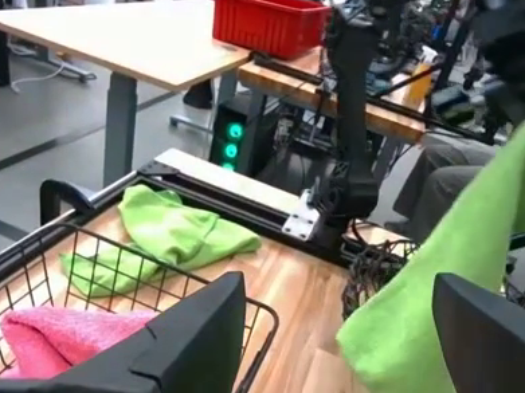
Q: The gripper needs to line up with the pink cloth at (x=55, y=337); what side-to-side move does that take? Give it in mm. A rough figure will do. Format: JSON Count right as positive.
A: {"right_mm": -246}
Q: How far does the pink cloth at (x=55, y=337) lie from the point of view of this shot? Give it in mm. A rough figure will do. Format: JSON
A: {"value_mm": 407}
Q: in gripper-cam coordinates, is the pink cloth at (x=55, y=337) an up move or a down move? Format: JSON
A: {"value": "down"}
